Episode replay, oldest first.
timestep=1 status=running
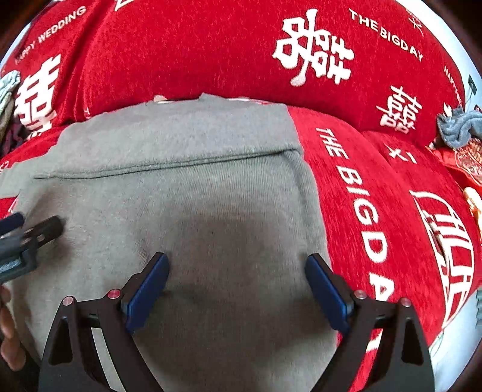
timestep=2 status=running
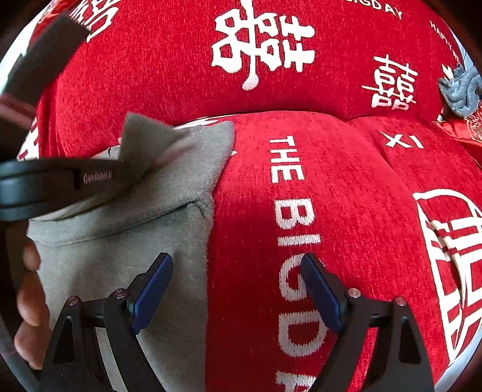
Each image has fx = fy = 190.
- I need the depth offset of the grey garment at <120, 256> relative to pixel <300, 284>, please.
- 2.8 centimetres.
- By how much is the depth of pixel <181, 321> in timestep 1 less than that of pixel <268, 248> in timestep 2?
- 4.1 centimetres.
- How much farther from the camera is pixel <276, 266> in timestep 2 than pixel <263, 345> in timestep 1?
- 3.9 centimetres.
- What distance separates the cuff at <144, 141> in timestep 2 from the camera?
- 16.4 centimetres.
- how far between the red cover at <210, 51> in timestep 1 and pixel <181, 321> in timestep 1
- 41.5 centimetres.
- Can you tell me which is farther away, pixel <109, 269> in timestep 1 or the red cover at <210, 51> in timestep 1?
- The red cover at <210, 51> in timestep 1.
